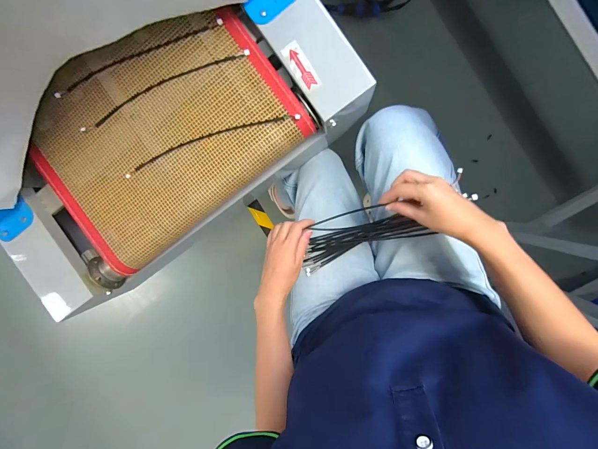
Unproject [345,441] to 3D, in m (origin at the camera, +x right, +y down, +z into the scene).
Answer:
(0.035, 0.162, 0.219)

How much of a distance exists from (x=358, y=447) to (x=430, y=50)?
110.1cm

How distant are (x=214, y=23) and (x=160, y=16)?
0.078 m

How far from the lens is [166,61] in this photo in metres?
0.438

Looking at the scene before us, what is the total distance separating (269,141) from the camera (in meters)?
0.426

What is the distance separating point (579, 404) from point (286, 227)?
35.0 cm

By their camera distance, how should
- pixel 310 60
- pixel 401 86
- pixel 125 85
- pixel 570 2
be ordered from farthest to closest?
1. pixel 401 86
2. pixel 125 85
3. pixel 310 60
4. pixel 570 2

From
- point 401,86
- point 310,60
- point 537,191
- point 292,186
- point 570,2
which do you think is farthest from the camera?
point 401,86

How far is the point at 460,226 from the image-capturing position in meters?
0.346

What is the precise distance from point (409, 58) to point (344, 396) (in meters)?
1.067

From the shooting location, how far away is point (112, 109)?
451 mm

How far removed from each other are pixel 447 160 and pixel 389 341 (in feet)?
1.057

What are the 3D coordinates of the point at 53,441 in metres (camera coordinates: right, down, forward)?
(-1.240, 1.097, 1.485)

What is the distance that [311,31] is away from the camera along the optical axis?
395mm

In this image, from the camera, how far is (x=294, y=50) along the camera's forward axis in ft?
1.311

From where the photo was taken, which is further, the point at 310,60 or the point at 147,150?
the point at 147,150

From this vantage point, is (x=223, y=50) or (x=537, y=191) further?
(x=537, y=191)

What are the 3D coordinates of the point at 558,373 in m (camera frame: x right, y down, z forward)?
(0.196, 0.112, 0.222)

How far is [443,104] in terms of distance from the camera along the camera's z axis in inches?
38.76

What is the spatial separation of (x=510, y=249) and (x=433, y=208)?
0.310 feet

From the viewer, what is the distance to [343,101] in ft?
1.295

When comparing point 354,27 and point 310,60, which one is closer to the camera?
point 310,60

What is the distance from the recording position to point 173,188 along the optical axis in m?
0.455
